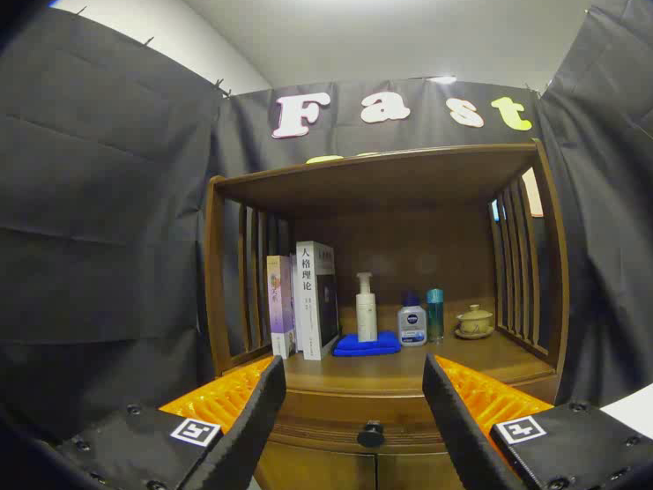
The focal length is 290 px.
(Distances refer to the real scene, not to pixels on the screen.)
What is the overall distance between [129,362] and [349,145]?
1.351 metres

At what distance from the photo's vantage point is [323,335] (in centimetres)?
55.6

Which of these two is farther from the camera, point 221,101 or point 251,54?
point 251,54

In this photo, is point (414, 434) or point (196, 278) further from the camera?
point (196, 278)

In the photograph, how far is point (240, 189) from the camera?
50.4 cm

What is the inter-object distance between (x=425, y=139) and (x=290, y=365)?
122.4cm

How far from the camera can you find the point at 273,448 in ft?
1.163

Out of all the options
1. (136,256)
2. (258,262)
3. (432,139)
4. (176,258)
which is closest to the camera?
(258,262)

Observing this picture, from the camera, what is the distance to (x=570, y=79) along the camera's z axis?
83.2cm

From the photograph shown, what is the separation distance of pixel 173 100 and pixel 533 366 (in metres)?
1.657

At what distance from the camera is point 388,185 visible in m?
0.516

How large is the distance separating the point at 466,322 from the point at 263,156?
3.761ft

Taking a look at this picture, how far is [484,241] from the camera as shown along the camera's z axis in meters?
0.635

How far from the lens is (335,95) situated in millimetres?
1378

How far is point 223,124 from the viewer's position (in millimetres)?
1272

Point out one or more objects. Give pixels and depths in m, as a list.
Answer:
- drawer (360, 412): 0.344 m

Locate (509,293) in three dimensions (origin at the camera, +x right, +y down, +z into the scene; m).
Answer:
(0.381, 0.117, 0.510)

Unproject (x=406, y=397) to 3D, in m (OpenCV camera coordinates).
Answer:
(0.103, 0.238, 0.330)
